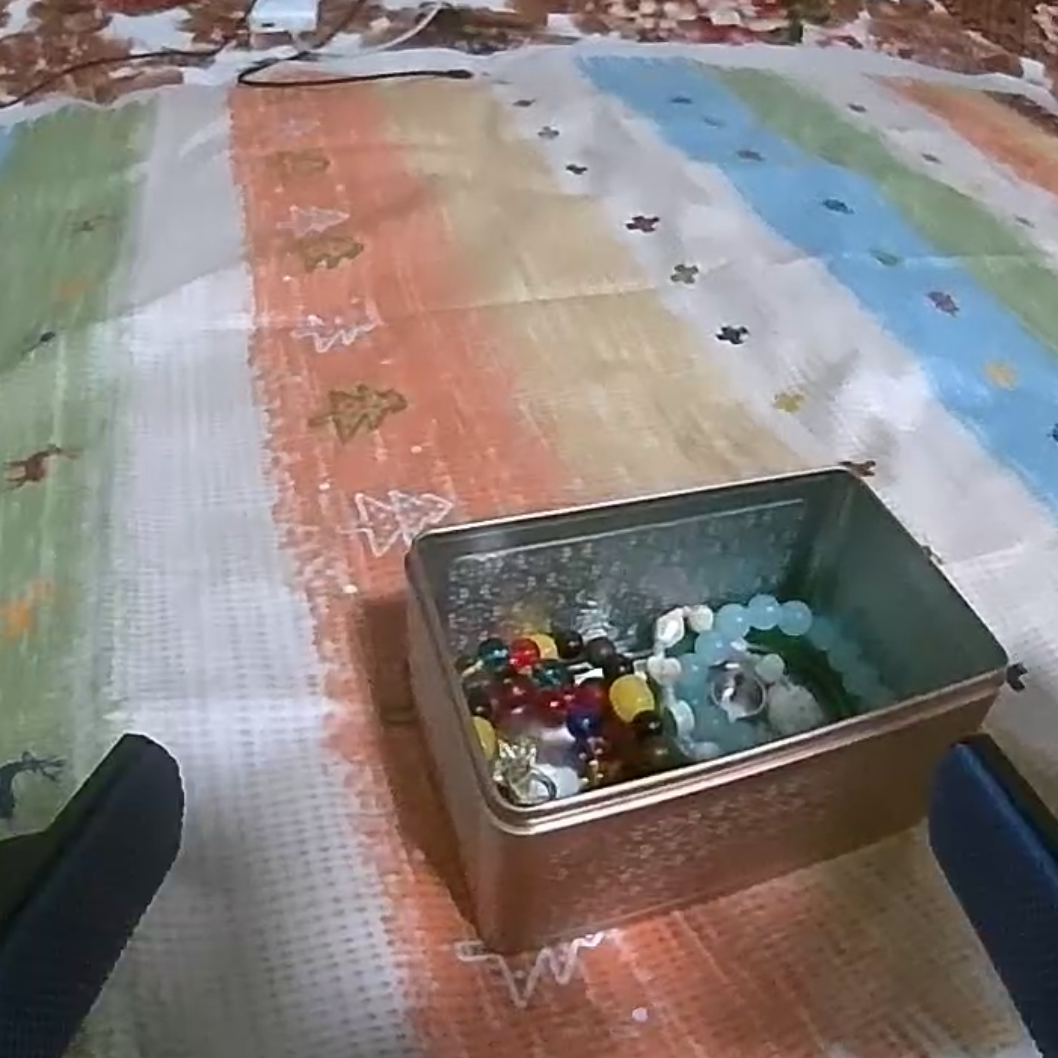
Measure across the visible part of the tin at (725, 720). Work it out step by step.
Physical span ≈ 11.4 cm
Opposite edges: (662, 494), (771, 880)
Span in pixels = √((771 - 662)² + (880 - 494)²) = 401 px
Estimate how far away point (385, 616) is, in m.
0.304
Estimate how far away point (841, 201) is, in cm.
58.7
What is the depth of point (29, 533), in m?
0.314
